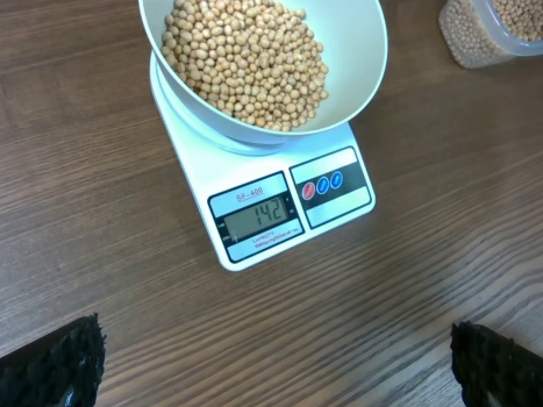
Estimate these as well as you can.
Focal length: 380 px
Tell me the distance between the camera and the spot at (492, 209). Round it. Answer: 16 inches
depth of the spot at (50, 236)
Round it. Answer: 11 inches
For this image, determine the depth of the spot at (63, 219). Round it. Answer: 11 inches
